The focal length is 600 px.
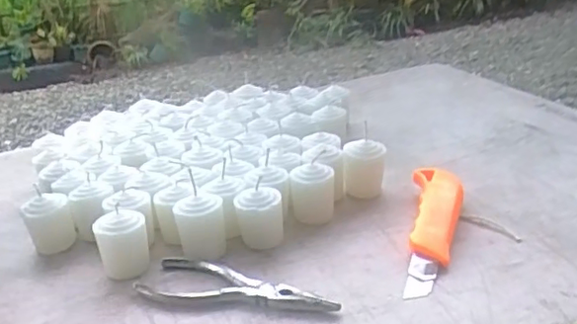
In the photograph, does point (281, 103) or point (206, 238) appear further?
point (281, 103)

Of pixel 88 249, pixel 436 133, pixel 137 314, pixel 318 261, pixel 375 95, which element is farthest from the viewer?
pixel 375 95

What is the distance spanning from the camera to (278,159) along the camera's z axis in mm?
541

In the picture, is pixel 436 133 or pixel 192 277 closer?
pixel 192 277

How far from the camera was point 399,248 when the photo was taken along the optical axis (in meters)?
0.46

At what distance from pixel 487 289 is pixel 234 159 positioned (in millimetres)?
249

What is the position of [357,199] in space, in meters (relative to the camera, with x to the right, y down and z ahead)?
(0.063, 0.034, 0.551)

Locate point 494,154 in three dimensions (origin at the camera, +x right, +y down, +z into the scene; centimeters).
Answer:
(21.4, -0.8, 62.0)

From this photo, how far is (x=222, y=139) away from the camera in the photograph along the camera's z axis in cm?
60.1

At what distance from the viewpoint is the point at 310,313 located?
0.40m

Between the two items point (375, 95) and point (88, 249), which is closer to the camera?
point (88, 249)

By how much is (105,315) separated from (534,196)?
1.217 feet

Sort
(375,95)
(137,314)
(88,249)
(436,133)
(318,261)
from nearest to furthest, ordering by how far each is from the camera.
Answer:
(137,314) < (318,261) < (88,249) < (436,133) < (375,95)

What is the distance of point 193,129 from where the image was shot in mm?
630

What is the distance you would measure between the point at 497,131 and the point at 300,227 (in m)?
0.29

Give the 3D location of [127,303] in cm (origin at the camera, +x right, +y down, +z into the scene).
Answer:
(-11.4, 10.1, 42.4)

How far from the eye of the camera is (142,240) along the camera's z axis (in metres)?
0.45

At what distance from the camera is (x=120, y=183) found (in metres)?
0.52

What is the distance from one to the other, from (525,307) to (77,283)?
1.057 feet

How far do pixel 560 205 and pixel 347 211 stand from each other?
181 mm

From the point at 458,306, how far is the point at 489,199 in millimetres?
161

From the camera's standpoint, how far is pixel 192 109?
27.88 inches

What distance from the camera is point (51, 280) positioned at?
464 mm
